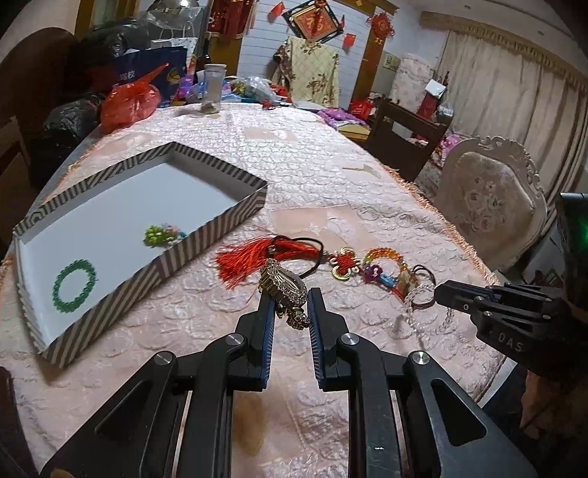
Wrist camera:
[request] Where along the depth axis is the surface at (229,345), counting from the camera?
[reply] I'd say 2.9 inches.
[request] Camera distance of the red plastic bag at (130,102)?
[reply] It's 19.0 inches away.
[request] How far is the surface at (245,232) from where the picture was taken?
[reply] I'd say 11.2 inches.
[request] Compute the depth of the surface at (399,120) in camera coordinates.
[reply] Somewhere near 37.8 inches.
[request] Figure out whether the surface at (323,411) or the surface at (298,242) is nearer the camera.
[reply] It looks like the surface at (323,411) is nearer.
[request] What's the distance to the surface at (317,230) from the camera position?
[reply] About 12.3 inches from the camera.
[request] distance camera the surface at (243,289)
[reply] 8.8 inches from the camera.
